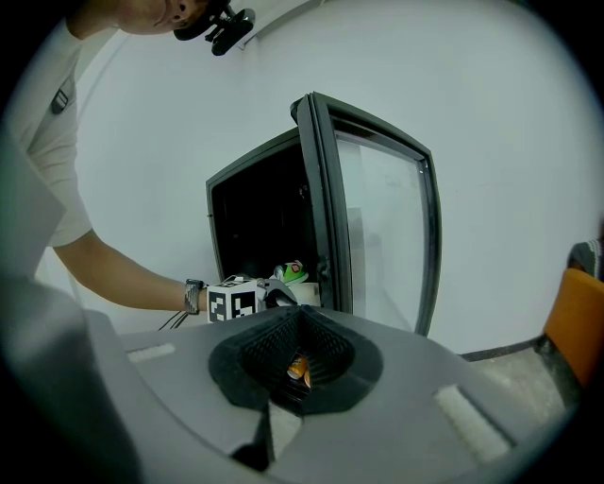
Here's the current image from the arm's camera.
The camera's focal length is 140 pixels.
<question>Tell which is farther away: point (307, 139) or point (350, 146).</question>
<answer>Point (350, 146)</answer>
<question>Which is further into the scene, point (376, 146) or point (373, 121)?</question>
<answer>Point (376, 146)</answer>
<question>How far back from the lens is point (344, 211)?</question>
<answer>15.0 centimeters</answer>
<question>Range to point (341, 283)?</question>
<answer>15.6 centimeters</answer>
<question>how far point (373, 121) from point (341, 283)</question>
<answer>24.0 centimeters</answer>
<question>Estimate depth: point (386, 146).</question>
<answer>21.2 centimeters</answer>
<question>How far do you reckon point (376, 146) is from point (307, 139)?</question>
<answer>13.9 centimeters</answer>
